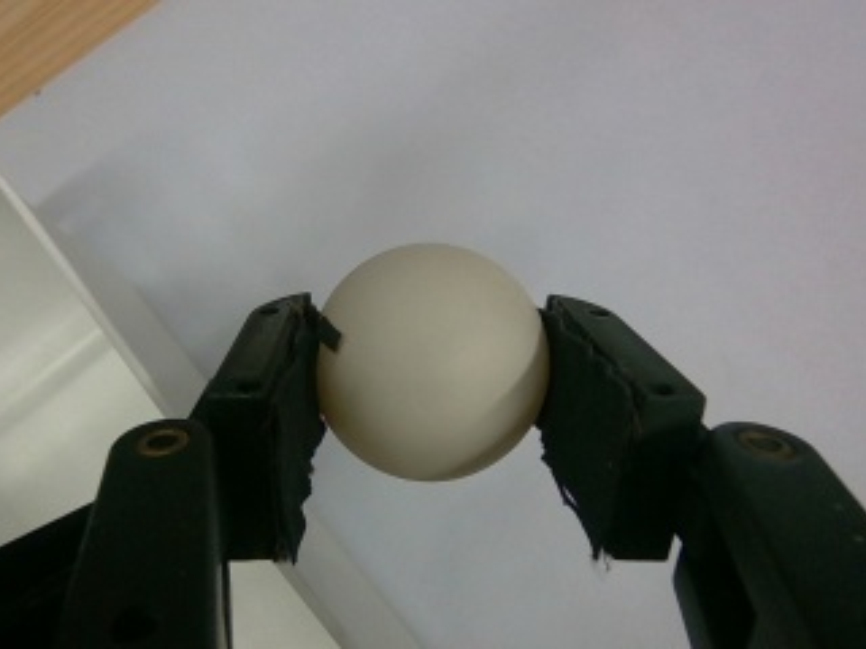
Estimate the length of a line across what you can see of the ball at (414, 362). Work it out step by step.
Actual size ~ 3.8 cm
Opposite edges: (317, 362), (548, 362)
Size in pixels = 548 - 317 = 231 px
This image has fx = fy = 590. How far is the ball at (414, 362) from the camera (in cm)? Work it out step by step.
Depth = focal length * actual size / size in pixels = 590 * 3.8 / 231 = 9.7 cm
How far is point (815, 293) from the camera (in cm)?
23.8
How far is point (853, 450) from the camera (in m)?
0.224
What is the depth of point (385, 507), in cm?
22.8
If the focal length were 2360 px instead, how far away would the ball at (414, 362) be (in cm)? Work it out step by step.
Depth = focal length * actual size / size in pixels = 2360 * 3.8 / 231 = 38.8 cm
